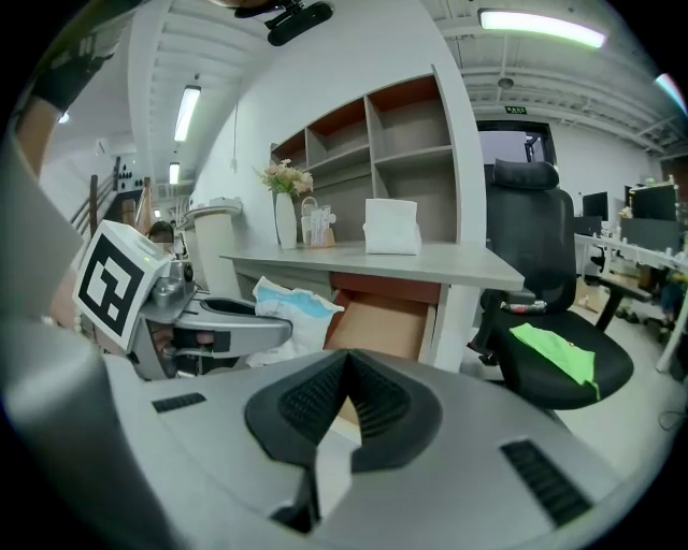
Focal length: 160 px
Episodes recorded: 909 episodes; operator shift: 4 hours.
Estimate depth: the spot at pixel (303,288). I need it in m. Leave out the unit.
0.380
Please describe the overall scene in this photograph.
The photograph shows a bright indoor workspace with a grey desk, open shelves above it and a drawer pulled open beneath it. A vase of flowers and a white object stand on the desk, and a black office chair with a bright green cloth on its seat is to the right. Gripper devices appear in the foreground and at the left, and other desks with monitors are visible in the background.
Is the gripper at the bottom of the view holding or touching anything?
No object is clearly visible in the grasp of the gripper's black jaws.
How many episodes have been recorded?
909 episodes
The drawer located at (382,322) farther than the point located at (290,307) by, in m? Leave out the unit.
0.145
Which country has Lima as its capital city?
Lima is the capital city of Peru.
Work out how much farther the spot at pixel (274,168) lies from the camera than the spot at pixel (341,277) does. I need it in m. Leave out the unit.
0.174
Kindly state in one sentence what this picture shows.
The picture shows a wide-angle view from a gripper facing a grey desk with an open drawer, beside a black office chair.
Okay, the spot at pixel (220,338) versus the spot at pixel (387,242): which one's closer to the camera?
spot at pixel (220,338)
